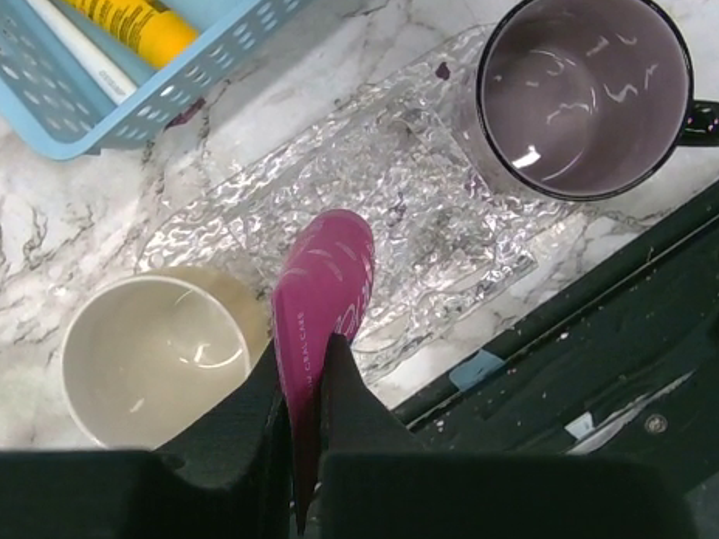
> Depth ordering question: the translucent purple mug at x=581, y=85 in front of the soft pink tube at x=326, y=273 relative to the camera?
no
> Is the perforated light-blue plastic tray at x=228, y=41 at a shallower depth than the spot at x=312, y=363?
no
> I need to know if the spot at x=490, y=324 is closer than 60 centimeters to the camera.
yes
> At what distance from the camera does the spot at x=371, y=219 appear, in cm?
34.5 centimeters
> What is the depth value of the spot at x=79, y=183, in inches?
13.5 inches
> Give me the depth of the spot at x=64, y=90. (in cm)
31.0 centimeters
